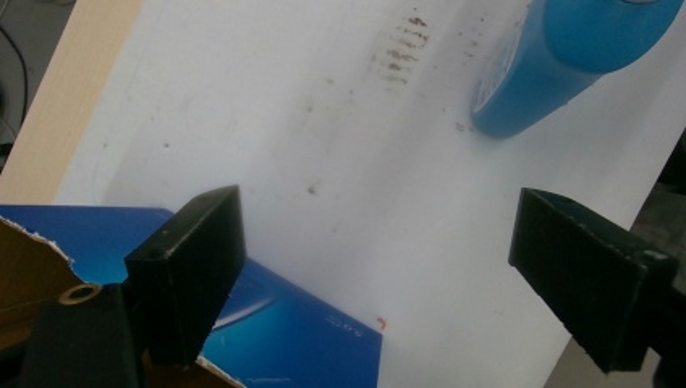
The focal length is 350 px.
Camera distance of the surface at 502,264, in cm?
Roughly 30.4 cm
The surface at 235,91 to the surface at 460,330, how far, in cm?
Roughly 30.5 cm
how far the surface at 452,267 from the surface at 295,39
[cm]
Roughly 25.6 cm
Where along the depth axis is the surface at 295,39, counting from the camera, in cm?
Roughly 33.3 cm
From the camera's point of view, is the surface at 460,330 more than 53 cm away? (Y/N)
N
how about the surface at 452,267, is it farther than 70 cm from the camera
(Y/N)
N
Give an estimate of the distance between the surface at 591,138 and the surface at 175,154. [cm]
Roughly 38.2 cm
